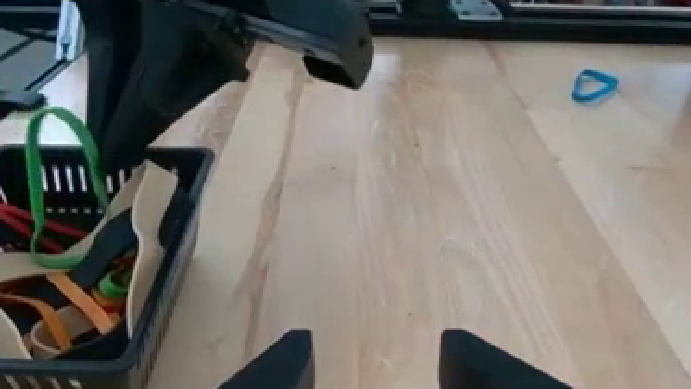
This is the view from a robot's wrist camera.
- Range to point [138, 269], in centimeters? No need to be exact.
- 23 cm
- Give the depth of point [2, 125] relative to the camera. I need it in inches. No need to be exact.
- 18 in
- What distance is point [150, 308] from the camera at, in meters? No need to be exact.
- 0.21 m
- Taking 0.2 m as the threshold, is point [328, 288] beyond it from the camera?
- yes
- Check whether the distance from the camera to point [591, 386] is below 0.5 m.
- yes
